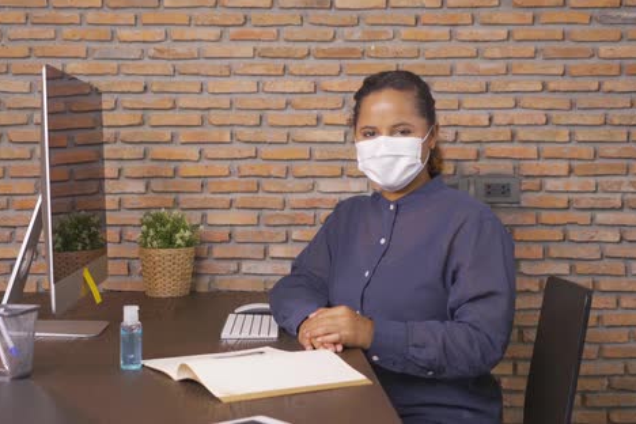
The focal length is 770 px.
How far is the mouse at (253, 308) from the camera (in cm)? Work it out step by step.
Opposite edges: (233, 310), (270, 310)
Actual size across the view ≈ 11.0 cm
Size in pixels = 270 - 233 = 37 px
Depth = focal length * actual size / size in pixels = 770 * 11.0 / 37 = 228.9 cm
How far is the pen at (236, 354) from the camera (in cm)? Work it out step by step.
Opposite edges: (214, 357), (265, 353)
Actual size across the view ≈ 10.8 cm
Size in pixels = sqrt((265 - 214)^2 + (357 - 353)^2) = 51 px
Depth = focal length * actual size / size in pixels = 770 * 10.8 / 51 = 163.1 cm
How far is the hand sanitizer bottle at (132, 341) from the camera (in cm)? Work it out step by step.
Opposite edges: (131, 304), (131, 370)
Actual size across the view ≈ 13.9 cm
Size in pixels = 370 - 304 = 66 px
Depth = focal length * actual size / size in pixels = 770 * 13.9 / 66 = 162.2 cm
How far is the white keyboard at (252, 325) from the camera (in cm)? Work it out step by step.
Opposite edges: (222, 327), (278, 327)
Actual size across the view ≈ 14.8 cm
Size in pixels = 278 - 222 = 56 px
Depth = focal length * actual size / size in pixels = 770 * 14.8 / 56 = 203.5 cm
